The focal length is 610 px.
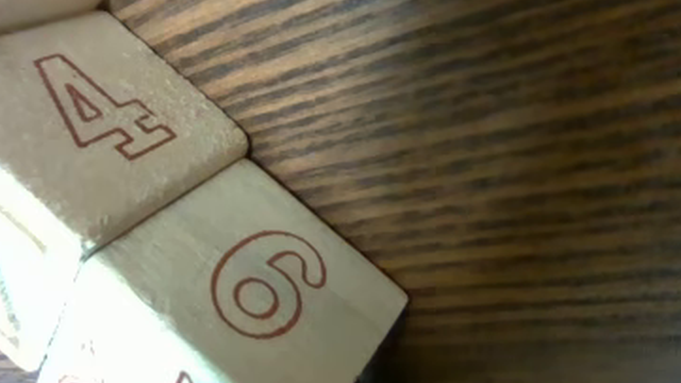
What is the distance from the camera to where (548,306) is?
0.076m

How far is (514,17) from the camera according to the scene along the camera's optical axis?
63 millimetres

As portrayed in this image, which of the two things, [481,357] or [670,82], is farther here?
[481,357]

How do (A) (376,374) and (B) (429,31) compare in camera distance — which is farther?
(A) (376,374)

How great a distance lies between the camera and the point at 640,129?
0.204ft

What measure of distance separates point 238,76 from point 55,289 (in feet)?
0.114

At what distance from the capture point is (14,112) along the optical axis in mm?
71

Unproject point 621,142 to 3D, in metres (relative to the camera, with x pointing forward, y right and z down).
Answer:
(0.064, 0.030, -0.005)

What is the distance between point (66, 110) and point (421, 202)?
0.045 metres

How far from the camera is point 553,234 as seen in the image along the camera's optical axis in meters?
0.072

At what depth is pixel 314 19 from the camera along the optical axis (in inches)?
2.93

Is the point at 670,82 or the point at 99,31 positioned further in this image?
the point at 99,31

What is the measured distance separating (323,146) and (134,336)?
0.033 metres

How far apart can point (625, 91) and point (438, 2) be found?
0.022 metres

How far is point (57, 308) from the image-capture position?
7.2cm

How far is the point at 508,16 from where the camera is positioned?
6.4 centimetres

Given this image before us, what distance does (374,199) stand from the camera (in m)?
0.081

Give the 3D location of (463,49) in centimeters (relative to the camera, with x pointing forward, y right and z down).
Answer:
(6.7, 1.4, -1.6)

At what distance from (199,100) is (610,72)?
0.174 ft

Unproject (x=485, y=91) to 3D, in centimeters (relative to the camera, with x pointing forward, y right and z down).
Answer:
(6.8, 1.6, -1.1)

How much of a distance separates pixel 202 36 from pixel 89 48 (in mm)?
15
